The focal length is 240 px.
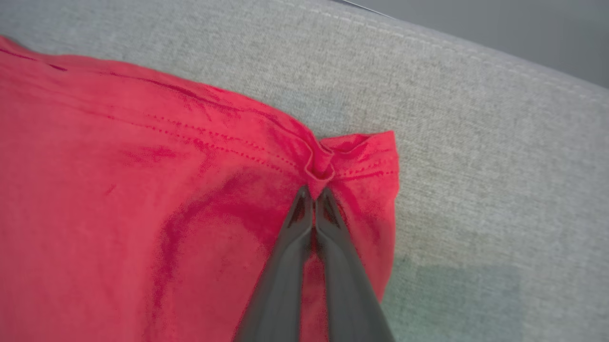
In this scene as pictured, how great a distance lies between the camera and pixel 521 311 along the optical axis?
8.8cm

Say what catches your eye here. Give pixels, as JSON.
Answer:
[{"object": "red garment", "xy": [142, 190]}]

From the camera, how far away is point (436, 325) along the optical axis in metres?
0.09

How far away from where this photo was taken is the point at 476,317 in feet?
0.29

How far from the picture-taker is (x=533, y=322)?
8.7 cm
